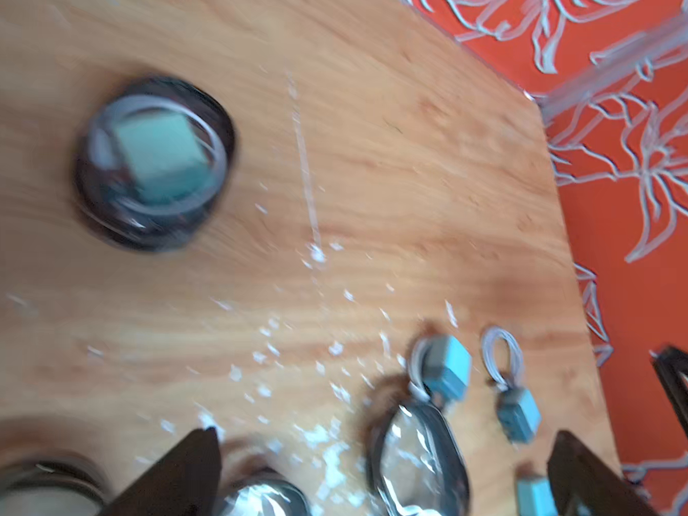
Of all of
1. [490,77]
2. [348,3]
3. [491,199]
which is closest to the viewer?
[348,3]

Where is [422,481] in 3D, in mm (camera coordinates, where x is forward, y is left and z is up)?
(296, -70, -182)

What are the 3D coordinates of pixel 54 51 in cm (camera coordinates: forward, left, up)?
(23.9, 17.8, 12.1)

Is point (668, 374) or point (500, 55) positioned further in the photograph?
point (500, 55)

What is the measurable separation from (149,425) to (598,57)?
86.3 cm

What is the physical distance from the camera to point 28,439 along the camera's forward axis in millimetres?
191

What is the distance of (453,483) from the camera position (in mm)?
297

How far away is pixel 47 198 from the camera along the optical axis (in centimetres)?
21.9

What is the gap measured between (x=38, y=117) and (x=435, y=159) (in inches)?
14.27

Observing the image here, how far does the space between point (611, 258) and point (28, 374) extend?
2.630ft

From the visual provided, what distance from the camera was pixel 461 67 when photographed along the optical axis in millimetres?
530

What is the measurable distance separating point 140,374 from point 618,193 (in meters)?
0.787

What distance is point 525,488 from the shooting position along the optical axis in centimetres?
35.8

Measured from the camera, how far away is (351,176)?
1.134 feet

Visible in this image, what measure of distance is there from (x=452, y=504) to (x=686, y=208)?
618 millimetres

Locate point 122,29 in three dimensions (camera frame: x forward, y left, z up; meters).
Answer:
(0.265, 0.154, 0.152)

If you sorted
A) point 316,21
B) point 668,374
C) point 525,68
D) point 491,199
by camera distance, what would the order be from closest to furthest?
point 668,374, point 316,21, point 491,199, point 525,68

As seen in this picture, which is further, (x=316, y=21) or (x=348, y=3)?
(x=348, y=3)

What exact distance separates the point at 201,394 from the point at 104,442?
49 mm

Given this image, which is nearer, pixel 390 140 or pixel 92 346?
pixel 92 346

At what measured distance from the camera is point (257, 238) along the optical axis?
278 millimetres

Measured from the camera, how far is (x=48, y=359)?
0.201m

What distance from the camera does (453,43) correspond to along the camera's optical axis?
0.533 metres
